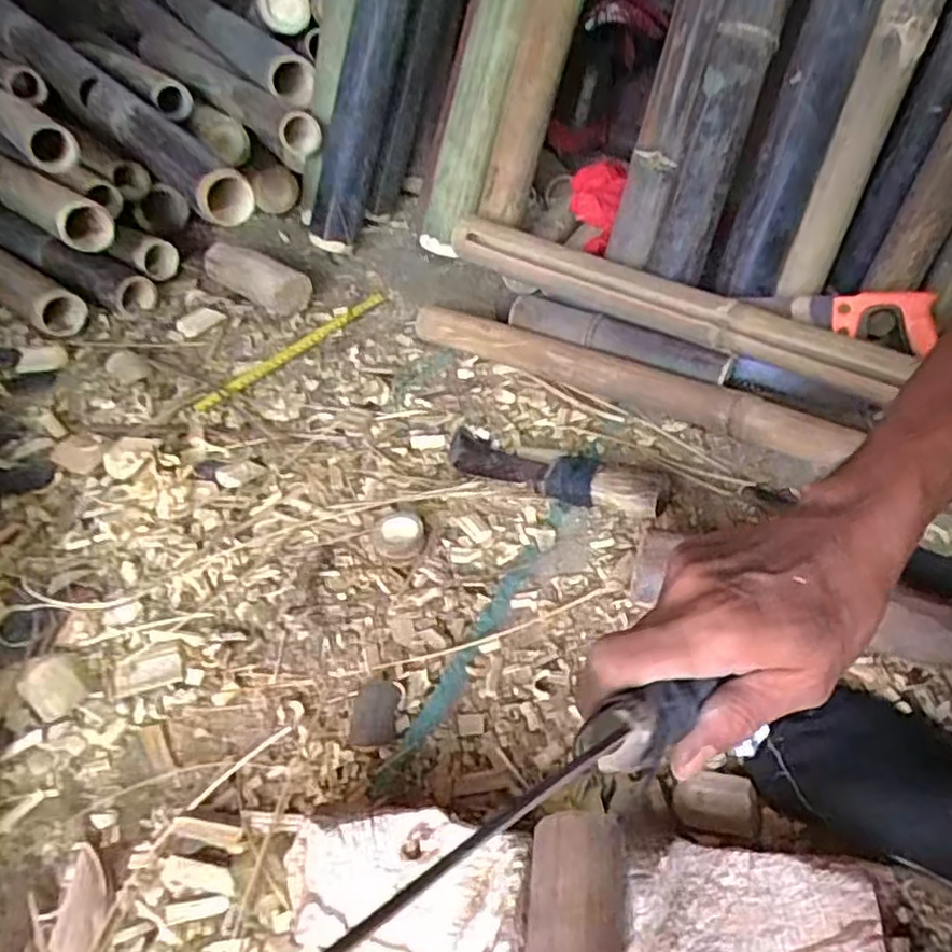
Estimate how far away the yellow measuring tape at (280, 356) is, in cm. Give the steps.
Edges: (193, 410), (383, 295)
True span parallel to the image plane ≈ 27.3 cm
Span in the image = √((383 − 193)² + (410 − 295)²) = 222 px
Focal length ≈ 750 px
Distance = focal length × true span ÷ span in the image = 750 × 27.3 ÷ 222 = 92.2 cm
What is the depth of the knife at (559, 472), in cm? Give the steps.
Edges: (448, 451), (665, 501)
True span parallel to the image plane ≈ 21.7 cm
Span in the image = √((665 − 448)² + (501 − 451)²) = 223 px
Distance = focal length × true span ÷ span in the image = 750 × 21.7 ÷ 223 = 73.0 cm
